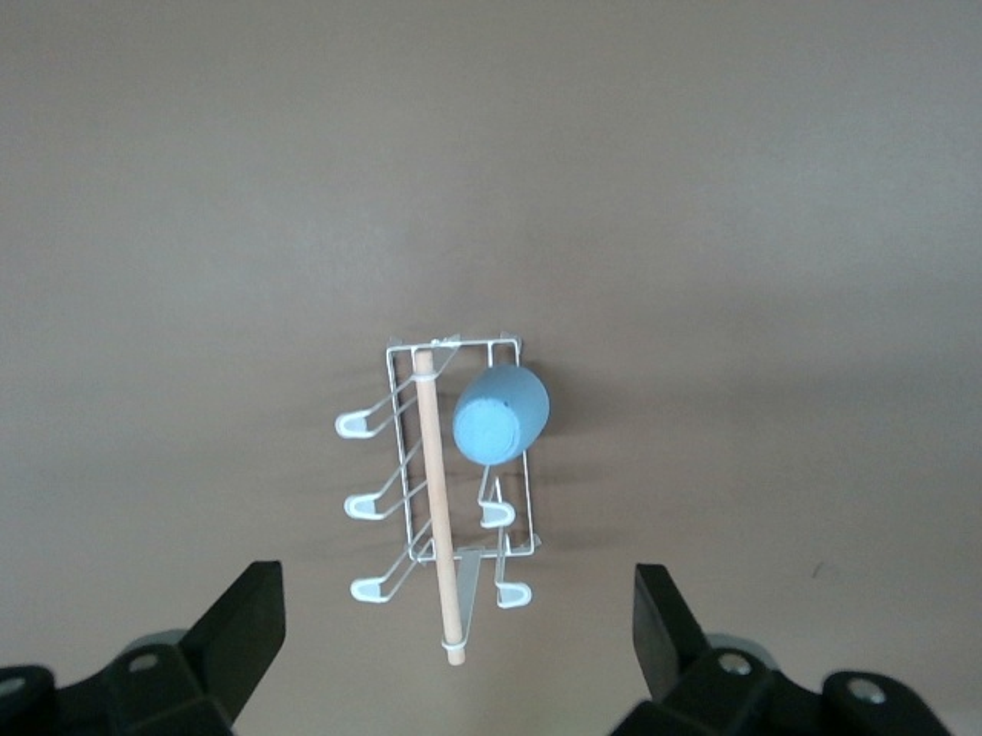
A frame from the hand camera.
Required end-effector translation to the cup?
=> 1.3 centimeters to the right, 0.7 centimeters up, 28.5 centimeters forward
